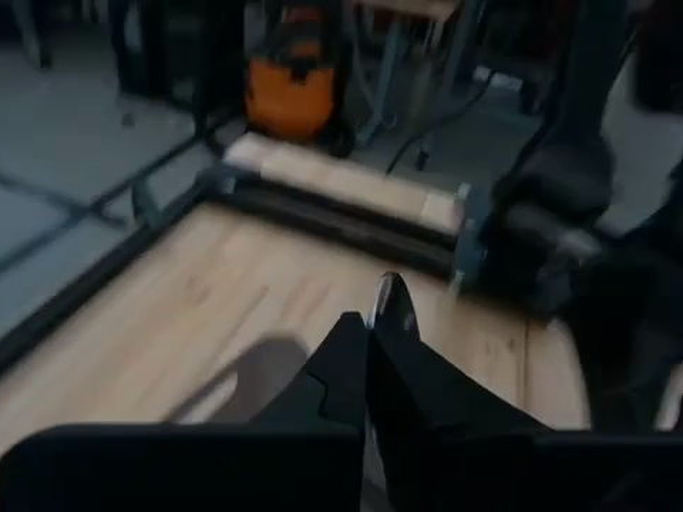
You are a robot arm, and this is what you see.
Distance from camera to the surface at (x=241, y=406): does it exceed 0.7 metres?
No
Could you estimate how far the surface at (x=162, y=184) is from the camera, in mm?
2052 millimetres
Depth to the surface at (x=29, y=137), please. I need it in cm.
219.6 centimetres
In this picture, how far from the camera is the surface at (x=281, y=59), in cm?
230.7 centimetres
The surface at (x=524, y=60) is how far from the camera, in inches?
106.0 inches
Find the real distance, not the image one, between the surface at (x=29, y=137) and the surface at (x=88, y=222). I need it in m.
0.814 metres
